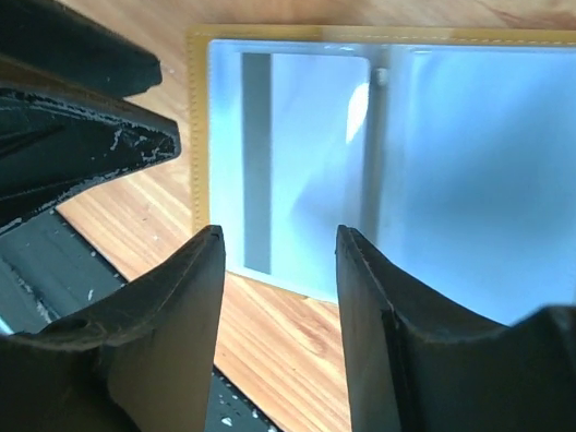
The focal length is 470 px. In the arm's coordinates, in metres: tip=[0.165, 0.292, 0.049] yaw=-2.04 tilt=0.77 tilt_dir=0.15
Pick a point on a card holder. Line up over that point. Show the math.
Card holder: at (471, 141)
Where the gripper would land: (302, 211)
Offset right in the image ≈ 0.056 m
Offset up in the image ≈ 0.031 m
Image right, in the arm's axes = (cos(yaw), sin(yaw)) = (cos(-2.04), sin(-2.04)) = (-0.452, -0.892)
Image up, in the arm's axes = (-sin(yaw), cos(yaw)) = (0.892, -0.452)
Move = offset right × image right + offset up × image up = 0.056 × (-0.452, -0.892) + 0.031 × (0.892, -0.452) = (0.002, -0.064) m
Target = tip + move = (0.165, 0.292) + (0.002, -0.064) = (0.167, 0.228) m
Length of the move = √(0.002² + (-0.064)²) = 0.064 m
Already lined up (within 0.02 m)? 0.064 ≥ 0.02, so no
